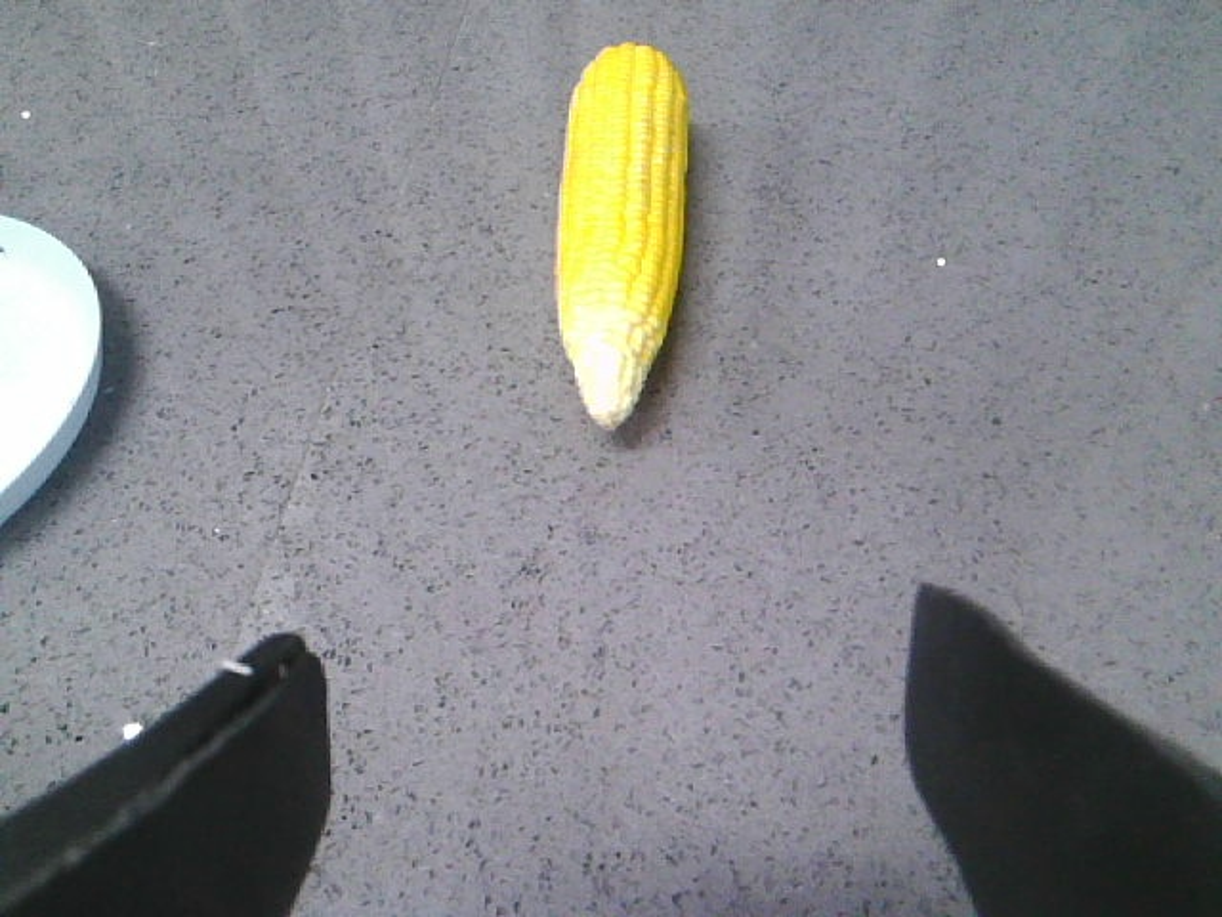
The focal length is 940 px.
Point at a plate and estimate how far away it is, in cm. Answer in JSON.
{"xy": [48, 295], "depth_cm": 36.3}
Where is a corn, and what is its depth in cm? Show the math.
Position in the image: (625, 151)
Edge pixels: (557, 233), (681, 239)
Size in the image = √((681 - 557)² + (239 - 233)²) = 124 px
Real size ≈ 4.5 cm
Depth = focal length · real size / size in the image = 940 · 4.5 / 124 = 34.1 cm
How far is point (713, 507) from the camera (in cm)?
30.8
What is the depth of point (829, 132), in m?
0.432
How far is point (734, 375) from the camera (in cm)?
34.4
